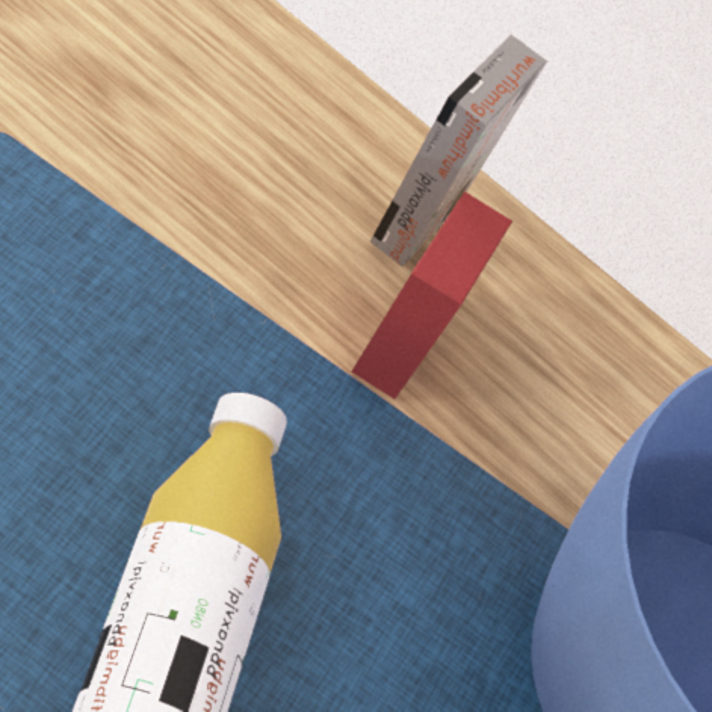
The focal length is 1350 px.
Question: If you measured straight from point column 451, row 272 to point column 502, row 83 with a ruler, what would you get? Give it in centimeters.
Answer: 8.6

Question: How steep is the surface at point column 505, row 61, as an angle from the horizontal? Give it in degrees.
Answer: 0

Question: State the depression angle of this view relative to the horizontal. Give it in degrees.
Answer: 58

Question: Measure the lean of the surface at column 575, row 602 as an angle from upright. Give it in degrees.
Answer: 8

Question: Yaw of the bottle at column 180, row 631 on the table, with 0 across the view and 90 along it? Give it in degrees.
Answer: 75

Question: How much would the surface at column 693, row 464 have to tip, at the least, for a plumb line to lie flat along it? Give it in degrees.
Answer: 12

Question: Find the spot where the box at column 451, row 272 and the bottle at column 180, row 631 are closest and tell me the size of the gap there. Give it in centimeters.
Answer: 5.7

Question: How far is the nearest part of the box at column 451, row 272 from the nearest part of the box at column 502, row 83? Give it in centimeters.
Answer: 1.6

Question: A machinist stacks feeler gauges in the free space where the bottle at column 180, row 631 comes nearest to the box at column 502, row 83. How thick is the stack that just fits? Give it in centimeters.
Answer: 12.2

